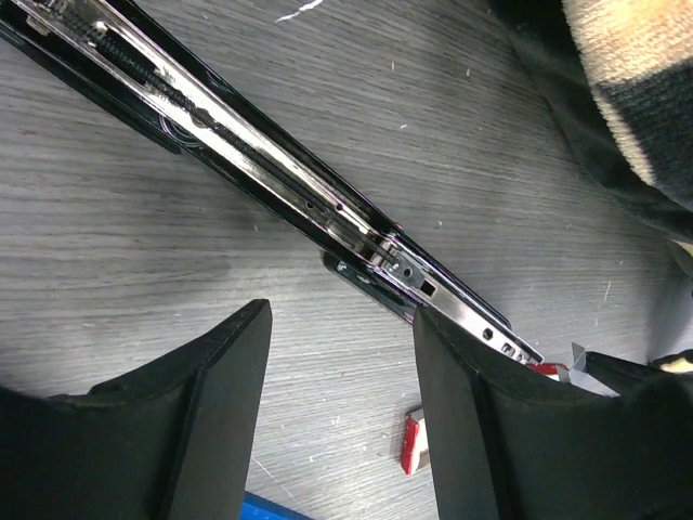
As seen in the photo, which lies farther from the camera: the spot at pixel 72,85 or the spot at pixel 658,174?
spot at pixel 658,174

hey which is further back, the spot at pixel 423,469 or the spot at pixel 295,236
spot at pixel 423,469

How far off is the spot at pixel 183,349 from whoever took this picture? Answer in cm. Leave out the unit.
9.7

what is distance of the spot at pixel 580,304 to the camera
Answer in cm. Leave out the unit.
31.9

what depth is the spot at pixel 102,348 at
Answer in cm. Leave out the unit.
14.6

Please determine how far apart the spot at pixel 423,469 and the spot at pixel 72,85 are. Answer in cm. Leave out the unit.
27.6

